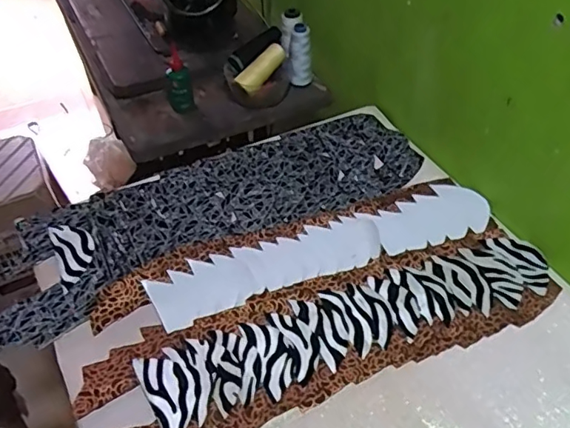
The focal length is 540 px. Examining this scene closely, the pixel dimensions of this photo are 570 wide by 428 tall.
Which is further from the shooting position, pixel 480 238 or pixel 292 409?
pixel 480 238

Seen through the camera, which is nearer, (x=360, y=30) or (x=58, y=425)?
(x=360, y=30)

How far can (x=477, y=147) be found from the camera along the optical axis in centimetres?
80.1

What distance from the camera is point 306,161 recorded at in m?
0.869

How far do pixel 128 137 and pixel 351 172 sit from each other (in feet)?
1.352

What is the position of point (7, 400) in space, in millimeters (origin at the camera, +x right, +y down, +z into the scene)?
(-682, 458, 1324)

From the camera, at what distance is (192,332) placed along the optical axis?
25.62 inches

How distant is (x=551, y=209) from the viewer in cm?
71.3

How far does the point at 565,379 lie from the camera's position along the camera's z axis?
23.82 inches

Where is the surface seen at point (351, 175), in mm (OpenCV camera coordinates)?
(104, -60, 849)

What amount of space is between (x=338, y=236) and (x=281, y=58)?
0.427 m

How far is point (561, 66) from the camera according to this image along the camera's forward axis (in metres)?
0.605

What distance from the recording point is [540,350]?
2.065 feet

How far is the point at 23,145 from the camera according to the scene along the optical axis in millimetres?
1497

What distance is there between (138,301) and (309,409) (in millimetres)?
258

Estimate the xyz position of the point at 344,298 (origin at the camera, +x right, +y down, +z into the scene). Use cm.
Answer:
(7.5, 10.6, 68.1)

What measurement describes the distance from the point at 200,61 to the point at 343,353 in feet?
2.390

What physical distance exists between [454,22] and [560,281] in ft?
1.224

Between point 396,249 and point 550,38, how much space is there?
31.3 cm

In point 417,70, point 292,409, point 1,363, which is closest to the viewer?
point 292,409

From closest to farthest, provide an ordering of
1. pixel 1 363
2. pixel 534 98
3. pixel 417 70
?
pixel 534 98, pixel 417 70, pixel 1 363

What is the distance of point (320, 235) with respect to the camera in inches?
29.79

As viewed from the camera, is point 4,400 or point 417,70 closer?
point 417,70
